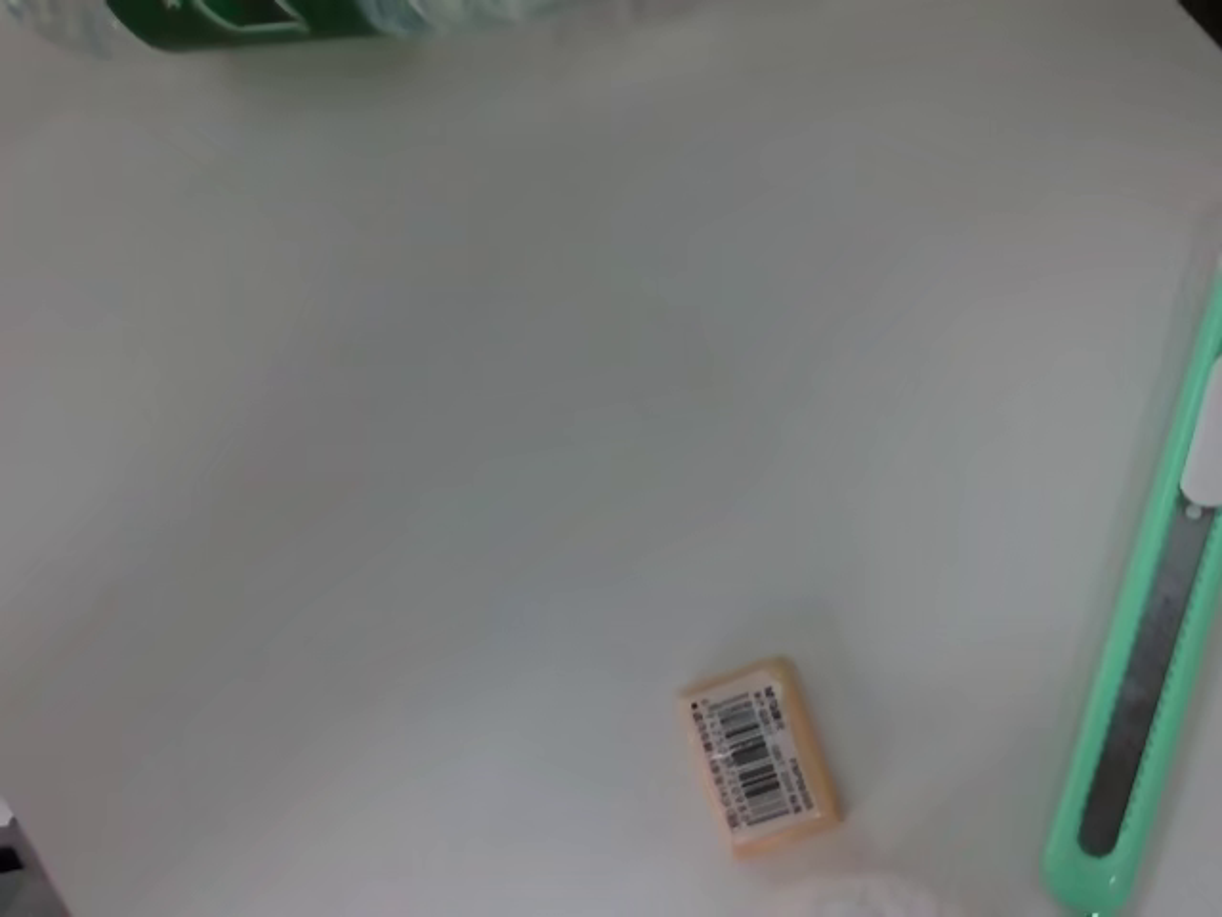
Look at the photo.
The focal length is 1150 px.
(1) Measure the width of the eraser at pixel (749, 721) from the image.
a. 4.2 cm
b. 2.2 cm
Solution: b
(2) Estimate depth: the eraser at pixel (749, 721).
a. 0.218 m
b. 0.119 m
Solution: a
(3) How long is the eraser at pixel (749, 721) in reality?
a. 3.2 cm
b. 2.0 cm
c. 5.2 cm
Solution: a
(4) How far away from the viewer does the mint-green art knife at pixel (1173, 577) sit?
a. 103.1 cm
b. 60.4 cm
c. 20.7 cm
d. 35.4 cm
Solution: c
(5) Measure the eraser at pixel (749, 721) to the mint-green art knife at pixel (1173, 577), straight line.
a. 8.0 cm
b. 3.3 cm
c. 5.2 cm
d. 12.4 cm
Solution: a
